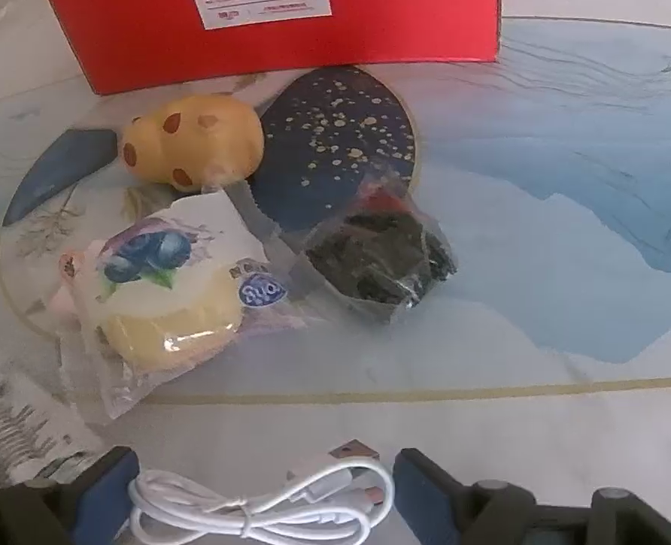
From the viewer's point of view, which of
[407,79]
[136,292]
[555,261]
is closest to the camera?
[136,292]

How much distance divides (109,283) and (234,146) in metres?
0.094

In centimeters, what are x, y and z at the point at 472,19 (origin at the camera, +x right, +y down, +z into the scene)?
(8.6, -15.4, 31.0)

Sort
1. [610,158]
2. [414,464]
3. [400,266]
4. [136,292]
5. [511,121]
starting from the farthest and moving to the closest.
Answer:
1. [511,121]
2. [610,158]
3. [400,266]
4. [136,292]
5. [414,464]

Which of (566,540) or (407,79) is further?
(407,79)

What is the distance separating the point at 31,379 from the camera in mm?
219

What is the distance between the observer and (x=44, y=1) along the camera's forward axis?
0.600m

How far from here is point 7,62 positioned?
0.484 m

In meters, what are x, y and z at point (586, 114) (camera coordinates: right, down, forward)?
(0.146, -0.093, 0.293)

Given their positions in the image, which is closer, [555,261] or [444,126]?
[555,261]

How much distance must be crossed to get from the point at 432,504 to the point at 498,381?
9.9cm

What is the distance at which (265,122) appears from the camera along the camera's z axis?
0.320 meters

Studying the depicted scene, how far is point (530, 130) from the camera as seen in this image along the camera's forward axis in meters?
0.287

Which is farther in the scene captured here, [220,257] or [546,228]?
[546,228]

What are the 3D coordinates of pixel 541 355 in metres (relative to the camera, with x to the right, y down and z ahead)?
(0.079, 0.030, 0.203)

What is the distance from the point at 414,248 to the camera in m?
0.215

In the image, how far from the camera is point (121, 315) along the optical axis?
0.614 ft

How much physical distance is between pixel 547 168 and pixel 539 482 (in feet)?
0.523

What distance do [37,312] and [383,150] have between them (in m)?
0.195

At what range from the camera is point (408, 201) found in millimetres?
240

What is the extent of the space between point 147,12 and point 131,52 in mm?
38

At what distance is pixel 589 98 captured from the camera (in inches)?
11.92

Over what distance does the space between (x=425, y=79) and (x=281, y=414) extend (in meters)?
0.226
